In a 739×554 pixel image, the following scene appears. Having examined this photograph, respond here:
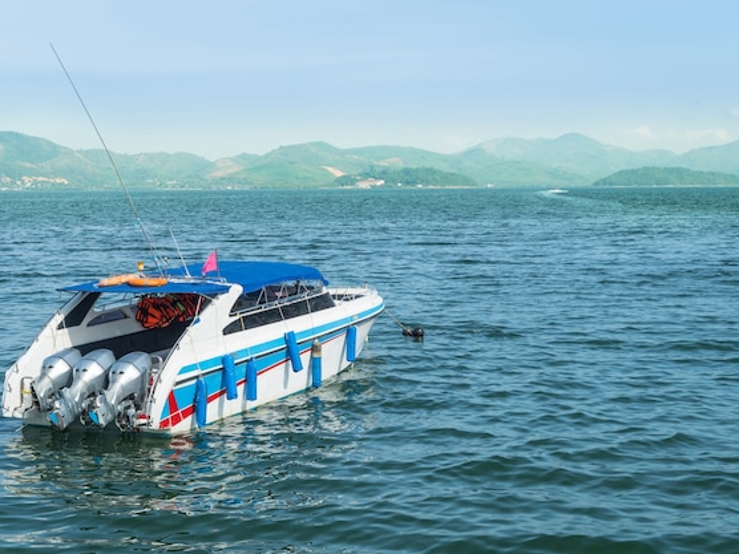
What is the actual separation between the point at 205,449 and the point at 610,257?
36.6m

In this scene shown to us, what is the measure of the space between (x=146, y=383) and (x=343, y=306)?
6.60 meters

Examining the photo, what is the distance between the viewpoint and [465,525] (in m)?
13.3

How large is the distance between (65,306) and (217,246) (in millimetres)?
43882

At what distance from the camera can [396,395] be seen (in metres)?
20.8

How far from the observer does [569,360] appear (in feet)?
77.3

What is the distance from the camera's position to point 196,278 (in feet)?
64.8

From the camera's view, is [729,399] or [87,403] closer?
[87,403]

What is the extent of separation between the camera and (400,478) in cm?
1525

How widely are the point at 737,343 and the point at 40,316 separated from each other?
889 inches

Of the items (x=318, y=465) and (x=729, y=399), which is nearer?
(x=318, y=465)

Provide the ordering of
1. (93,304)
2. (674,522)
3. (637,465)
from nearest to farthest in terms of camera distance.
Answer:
(674,522) < (637,465) < (93,304)

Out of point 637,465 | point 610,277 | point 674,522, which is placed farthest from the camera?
point 610,277

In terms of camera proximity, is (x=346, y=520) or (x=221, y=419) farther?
(x=221, y=419)

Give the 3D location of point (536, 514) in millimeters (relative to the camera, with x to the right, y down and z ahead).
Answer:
(2579, 3679, 13650)

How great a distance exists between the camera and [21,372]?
1724 cm

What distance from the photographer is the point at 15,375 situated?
56.1ft

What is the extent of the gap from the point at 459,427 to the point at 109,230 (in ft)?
216

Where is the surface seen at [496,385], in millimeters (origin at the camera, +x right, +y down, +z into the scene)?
(3062, 2630, 21283)

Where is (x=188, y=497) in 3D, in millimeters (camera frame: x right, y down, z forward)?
(-2988, 3633, 14449)

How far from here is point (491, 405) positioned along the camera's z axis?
19606mm

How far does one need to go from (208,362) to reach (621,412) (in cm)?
872

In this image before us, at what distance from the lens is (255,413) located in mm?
18887
